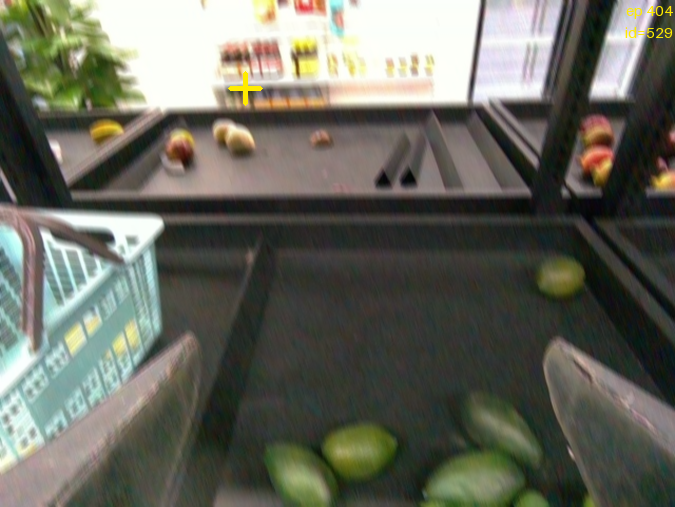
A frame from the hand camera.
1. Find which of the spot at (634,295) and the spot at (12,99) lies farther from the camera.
the spot at (12,99)
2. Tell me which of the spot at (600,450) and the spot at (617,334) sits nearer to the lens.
the spot at (600,450)
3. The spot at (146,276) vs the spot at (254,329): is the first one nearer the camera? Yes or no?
yes
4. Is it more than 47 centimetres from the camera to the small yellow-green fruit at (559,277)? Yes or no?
yes
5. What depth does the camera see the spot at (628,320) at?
64.1 centimetres
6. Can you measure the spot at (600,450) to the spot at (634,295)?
68.3 centimetres
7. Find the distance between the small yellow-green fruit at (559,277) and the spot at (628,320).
11.9 centimetres
